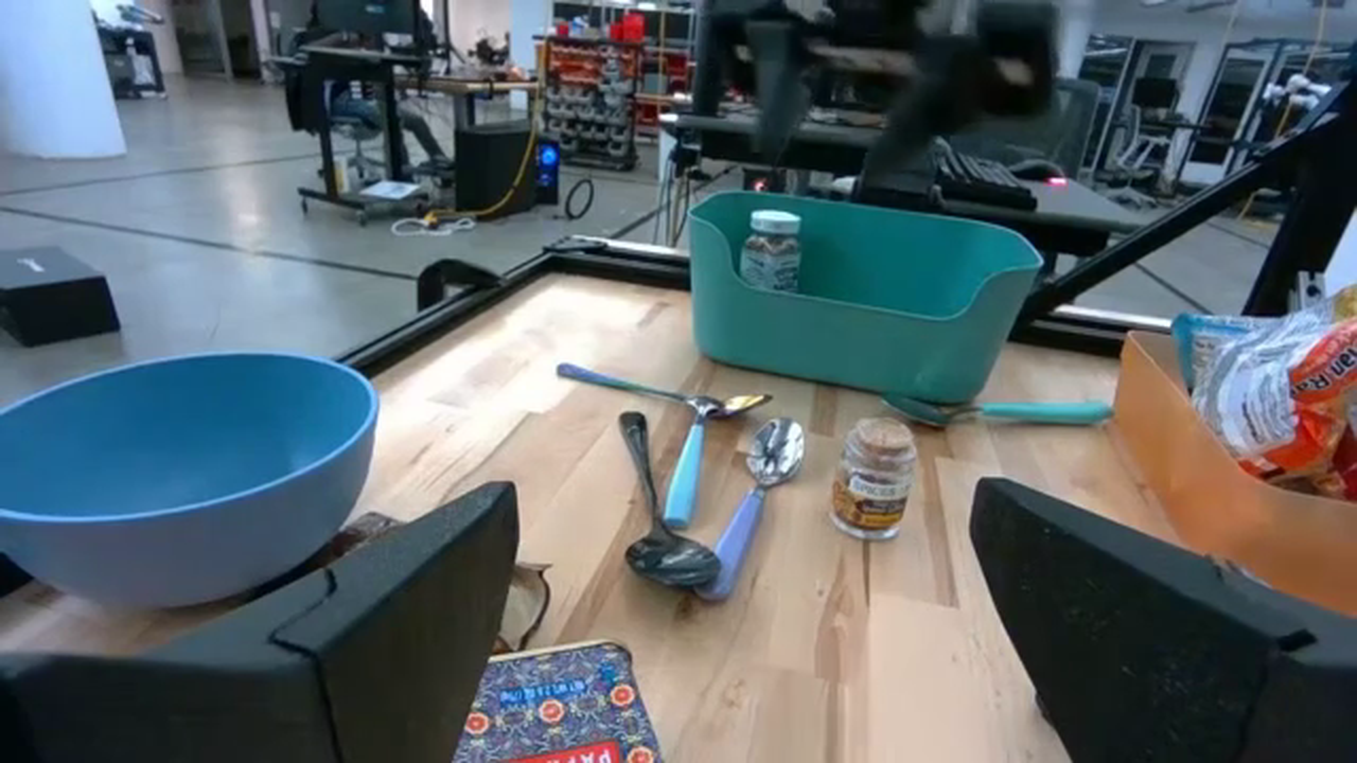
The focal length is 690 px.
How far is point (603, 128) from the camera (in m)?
4.592
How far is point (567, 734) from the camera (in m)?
0.202
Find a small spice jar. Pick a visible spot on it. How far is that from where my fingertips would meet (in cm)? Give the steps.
Where the fingertips would meet: pixel (748, 509), depth ~ 11.0 cm
Small spice jar: pixel (774, 251), depth ~ 57.8 cm
Forward = object depth - fingertip depth = 57.8 - 11.0 = 46.8 cm
Right of the fingertips ~ 6.6 cm
Down from the fingertips ~ -13.5 cm
Distance = sqrt(forward**2 + right**2 + down**2) = sqrt(46.8**2 + 6.6**2 + (-13.5)**2) = 49.2 cm
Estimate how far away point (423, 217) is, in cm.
439.2
